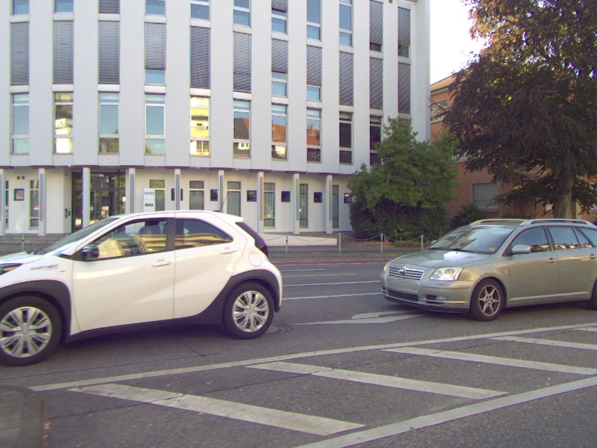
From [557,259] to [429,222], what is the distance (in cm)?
1902

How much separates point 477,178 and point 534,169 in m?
3.65

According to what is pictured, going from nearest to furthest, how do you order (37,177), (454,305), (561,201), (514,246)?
(454,305) → (514,246) → (37,177) → (561,201)

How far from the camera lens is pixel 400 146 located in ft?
75.7

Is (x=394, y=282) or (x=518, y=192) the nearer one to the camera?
(x=394, y=282)

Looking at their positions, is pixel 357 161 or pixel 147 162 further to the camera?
pixel 357 161

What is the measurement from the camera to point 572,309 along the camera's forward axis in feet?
26.2

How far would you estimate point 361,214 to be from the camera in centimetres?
2699

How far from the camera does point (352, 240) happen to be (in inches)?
1088

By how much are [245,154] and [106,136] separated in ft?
32.3

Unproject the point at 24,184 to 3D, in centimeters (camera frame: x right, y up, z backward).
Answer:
(-1545, 216, -2383)

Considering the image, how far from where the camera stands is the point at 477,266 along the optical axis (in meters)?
7.00

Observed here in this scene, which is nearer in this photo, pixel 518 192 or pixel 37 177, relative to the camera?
pixel 37 177

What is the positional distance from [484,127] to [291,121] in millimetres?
10223

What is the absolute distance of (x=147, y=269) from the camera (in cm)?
476

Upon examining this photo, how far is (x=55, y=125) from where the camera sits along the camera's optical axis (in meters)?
24.1

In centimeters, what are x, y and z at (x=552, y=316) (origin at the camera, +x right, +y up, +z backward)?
(377, -133, -732)

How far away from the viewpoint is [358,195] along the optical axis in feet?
82.8

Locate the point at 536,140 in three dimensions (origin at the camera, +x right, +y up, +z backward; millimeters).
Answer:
(11966, 4093, -24499)

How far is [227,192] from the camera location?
1046 inches

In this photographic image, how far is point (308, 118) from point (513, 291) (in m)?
24.6

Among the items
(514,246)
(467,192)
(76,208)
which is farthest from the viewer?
(467,192)

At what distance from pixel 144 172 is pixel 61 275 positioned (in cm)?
2141
